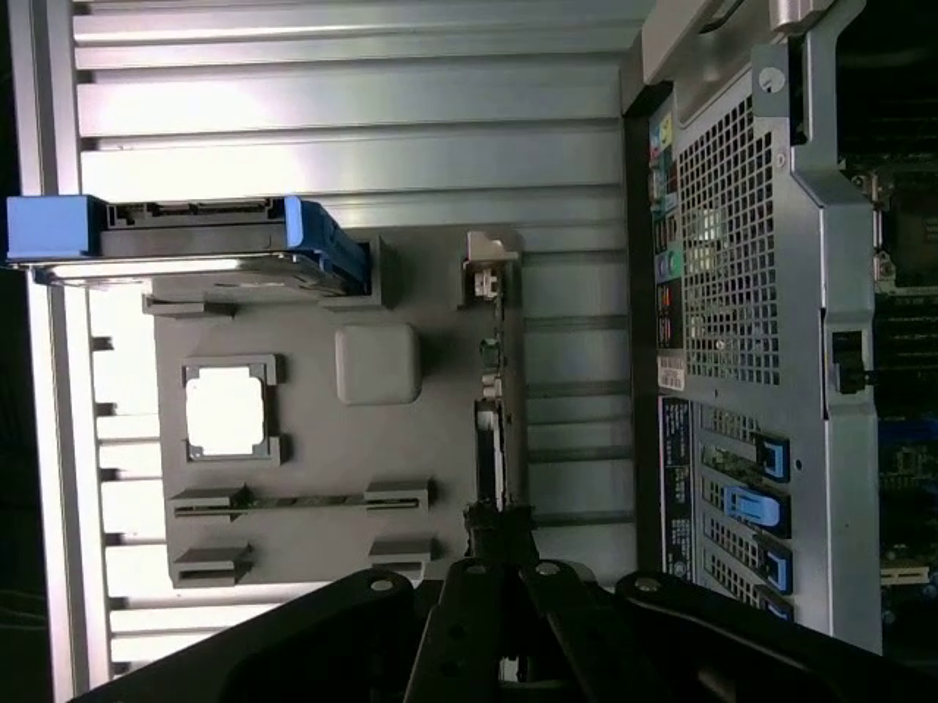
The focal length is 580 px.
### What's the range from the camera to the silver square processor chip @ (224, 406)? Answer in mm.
325

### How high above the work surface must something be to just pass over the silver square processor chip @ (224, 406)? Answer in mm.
23

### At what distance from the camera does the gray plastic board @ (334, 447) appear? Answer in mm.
342

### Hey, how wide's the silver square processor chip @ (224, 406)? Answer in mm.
42

